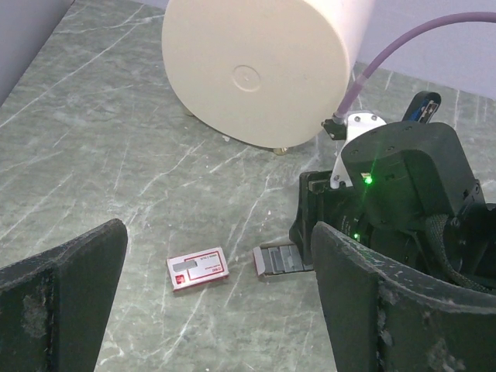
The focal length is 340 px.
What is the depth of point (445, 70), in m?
0.667
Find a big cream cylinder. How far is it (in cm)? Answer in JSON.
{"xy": [260, 54], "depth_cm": 36.4}
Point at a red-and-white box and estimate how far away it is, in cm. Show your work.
Location: (199, 267)
Endpoints: (170, 275), (225, 260)
Span in pixels = √((225 - 170)² + (275 - 260)²) = 57 px
Real span ≈ 6.7 cm
Depth = focal length × real span / span in pixels = 340 × 6.7 / 57 = 40.0 cm
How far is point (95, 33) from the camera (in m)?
0.573
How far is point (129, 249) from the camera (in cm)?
40.8
